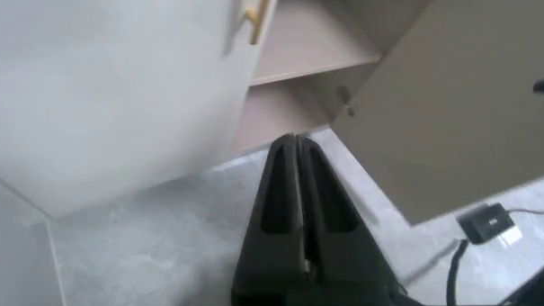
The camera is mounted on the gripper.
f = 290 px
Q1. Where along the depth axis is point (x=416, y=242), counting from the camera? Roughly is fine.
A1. Looks like 97 centimeters.

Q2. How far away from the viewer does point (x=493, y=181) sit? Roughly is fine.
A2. 60 centimeters from the camera.

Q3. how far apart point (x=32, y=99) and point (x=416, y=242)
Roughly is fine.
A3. Looks like 106 centimeters.

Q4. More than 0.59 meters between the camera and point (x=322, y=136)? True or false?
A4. true

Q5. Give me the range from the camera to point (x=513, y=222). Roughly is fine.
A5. It's 109 centimeters away.

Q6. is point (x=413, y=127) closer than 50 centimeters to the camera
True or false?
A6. false

